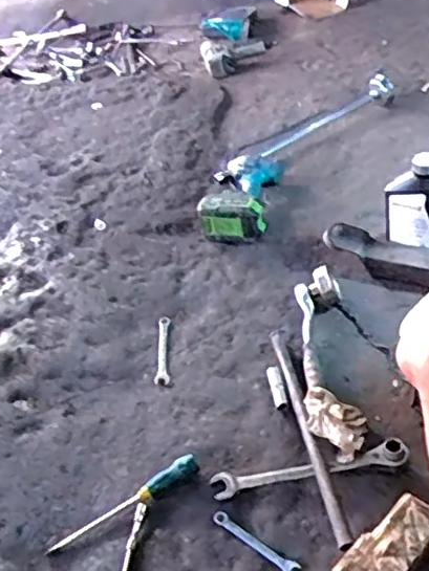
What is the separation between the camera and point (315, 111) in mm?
1845

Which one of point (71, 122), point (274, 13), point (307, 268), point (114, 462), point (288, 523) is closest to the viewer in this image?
point (288, 523)

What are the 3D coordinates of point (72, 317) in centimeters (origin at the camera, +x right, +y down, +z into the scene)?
(-26.9, 6.2, 124.4)

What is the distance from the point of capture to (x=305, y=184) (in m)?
1.527

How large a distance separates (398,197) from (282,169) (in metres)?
0.461

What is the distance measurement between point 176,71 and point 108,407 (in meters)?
1.406

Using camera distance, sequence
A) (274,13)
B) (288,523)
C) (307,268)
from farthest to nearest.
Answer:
(274,13) > (307,268) > (288,523)

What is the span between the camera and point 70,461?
101.3 centimetres

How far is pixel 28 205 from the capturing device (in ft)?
5.146

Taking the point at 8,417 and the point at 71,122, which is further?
the point at 71,122

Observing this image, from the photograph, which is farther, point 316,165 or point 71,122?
point 71,122

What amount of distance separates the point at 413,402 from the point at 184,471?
36.6cm

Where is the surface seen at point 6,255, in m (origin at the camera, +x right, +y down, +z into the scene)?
(-0.453, -0.066, 1.433)

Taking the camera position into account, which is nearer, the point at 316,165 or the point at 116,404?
the point at 116,404

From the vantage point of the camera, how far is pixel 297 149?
1.687m

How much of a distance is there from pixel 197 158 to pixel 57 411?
0.805 metres

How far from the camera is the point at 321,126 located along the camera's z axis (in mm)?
1740

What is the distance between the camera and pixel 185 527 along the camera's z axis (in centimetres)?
90.2

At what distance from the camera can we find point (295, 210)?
57.19 inches

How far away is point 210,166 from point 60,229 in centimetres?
41.6

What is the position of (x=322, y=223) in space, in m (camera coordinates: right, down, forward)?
(0.234, -0.134, 1.393)

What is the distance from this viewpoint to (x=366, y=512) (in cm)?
89.5

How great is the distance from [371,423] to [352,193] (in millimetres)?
622
